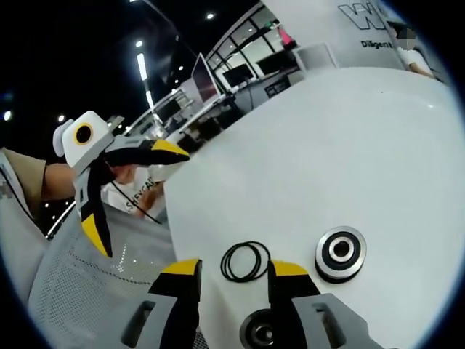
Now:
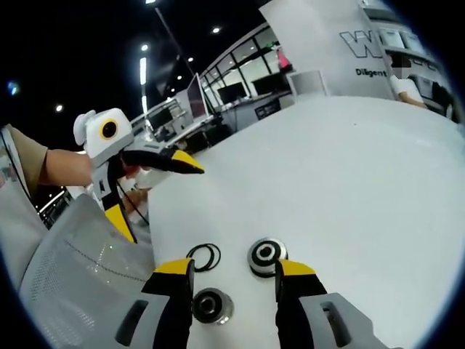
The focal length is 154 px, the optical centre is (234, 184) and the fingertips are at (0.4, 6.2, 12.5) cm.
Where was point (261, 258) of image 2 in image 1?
[336, 258]
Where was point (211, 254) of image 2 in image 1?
[256, 255]
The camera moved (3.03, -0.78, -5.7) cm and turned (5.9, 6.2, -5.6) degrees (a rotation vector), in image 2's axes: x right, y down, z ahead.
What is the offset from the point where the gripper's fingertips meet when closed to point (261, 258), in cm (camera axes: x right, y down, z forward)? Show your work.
In image 1: (336, 258)
Lens distortion: too large to triangulate
Depth ≈ 14.0 cm
Right of the camera ≈ 2.7 cm
Down from the camera ≈ 7.4 cm
Offset = (right, down, depth) − fingertips = (2.7, 7.4, 14.0) − (0.4, 6.2, 12.5) = (2.3, 1.2, 1.5) cm
Between the fingers? maybe
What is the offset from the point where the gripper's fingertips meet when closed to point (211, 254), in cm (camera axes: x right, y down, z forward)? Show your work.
In image 1: (256, 255)
Lens distortion: too large to triangulate
Depth ≈ 19.0 cm
Right of the camera ≈ -3.0 cm
Down from the camera ≈ 9.3 cm
Offset = (right, down, depth) − fingertips = (-3.0, 9.3, 19.0) − (0.4, 6.2, 12.5) = (-3.4, 3.1, 6.5) cm
Between the fingers? no
